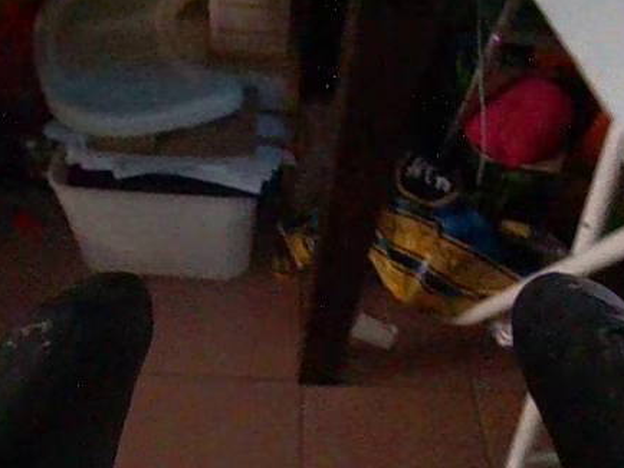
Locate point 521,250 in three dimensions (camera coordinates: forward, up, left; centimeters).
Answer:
(84.0, -2.4, -29.8)

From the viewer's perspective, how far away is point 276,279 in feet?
3.267

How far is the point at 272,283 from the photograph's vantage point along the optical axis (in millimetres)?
990

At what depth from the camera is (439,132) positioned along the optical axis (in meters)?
0.998

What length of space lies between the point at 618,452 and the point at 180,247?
87.8 centimetres

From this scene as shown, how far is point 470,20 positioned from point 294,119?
0.338m

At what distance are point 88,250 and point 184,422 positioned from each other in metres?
0.318

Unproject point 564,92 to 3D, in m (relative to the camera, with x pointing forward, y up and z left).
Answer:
(0.867, 0.204, -0.365)

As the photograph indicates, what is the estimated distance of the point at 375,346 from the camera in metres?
0.926

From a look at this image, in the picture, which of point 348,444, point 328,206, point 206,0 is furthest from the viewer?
point 206,0

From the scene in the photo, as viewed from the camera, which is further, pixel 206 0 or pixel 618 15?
pixel 206 0

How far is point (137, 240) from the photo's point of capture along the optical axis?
89.7cm

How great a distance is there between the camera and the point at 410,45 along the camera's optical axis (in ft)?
1.615

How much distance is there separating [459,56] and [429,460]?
2.120 ft

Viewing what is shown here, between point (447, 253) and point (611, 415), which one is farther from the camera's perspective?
point (447, 253)

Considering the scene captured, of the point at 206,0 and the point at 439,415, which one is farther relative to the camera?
the point at 206,0

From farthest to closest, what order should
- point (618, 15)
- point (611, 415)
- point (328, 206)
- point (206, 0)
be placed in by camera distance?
point (206, 0) > point (328, 206) > point (618, 15) > point (611, 415)

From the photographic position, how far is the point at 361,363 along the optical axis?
0.901 m

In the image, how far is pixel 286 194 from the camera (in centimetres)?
94.7

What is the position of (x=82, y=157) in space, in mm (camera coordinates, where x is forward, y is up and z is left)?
(818, 107, 321)

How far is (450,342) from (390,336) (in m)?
0.099

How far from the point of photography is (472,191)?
913mm
